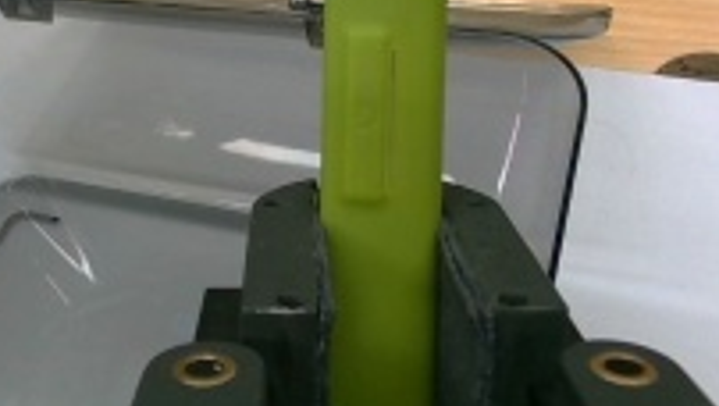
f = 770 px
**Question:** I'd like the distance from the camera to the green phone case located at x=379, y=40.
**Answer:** Depth: 0.079 metres.

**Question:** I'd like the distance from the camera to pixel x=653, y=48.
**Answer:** Depth: 0.339 metres.

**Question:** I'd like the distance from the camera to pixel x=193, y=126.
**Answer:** Depth: 0.317 metres.

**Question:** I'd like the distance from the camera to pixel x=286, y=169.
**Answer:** Depth: 0.299 metres.

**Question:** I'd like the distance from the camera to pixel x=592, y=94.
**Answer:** Depth: 0.303 metres.

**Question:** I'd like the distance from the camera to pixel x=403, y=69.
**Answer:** Depth: 0.079 metres.

